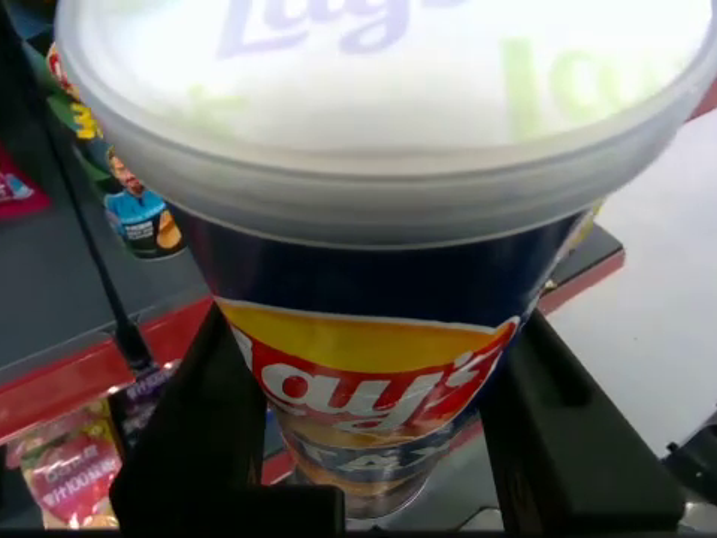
Estimate the camera's range to the point at x=32, y=206.
A) 171.7cm
B) 105.3cm
C) 64.6cm
D) 39.6cm
=> D
Who's closer to the camera, the point at x=102, y=417 or the point at x=578, y=262?
A) the point at x=578, y=262
B) the point at x=102, y=417
=> B
Is the point at x=611, y=374 out past 70cm from the camera?
A) No
B) Yes
=> B
